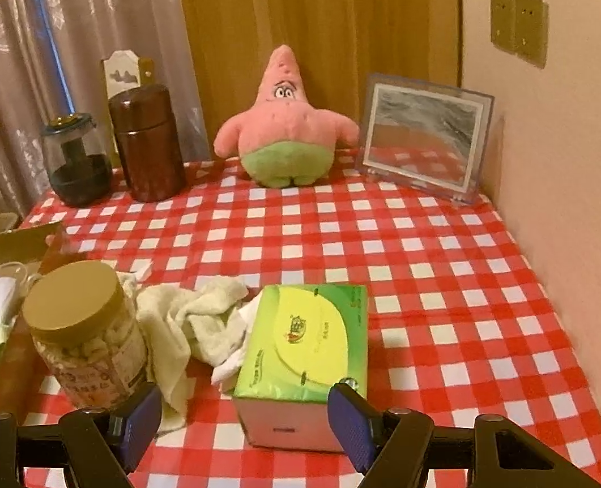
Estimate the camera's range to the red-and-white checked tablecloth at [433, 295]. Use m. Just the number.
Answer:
0.483
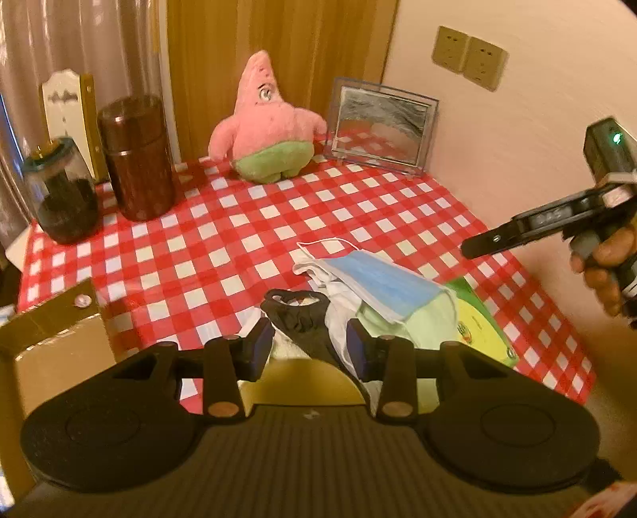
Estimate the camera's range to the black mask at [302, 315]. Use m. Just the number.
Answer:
0.295
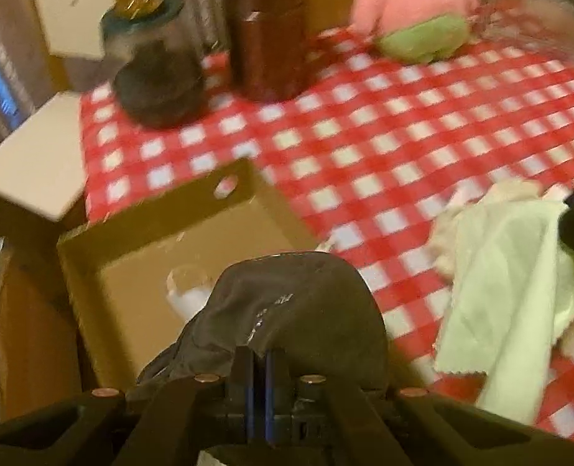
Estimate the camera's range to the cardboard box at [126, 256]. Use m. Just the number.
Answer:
0.470
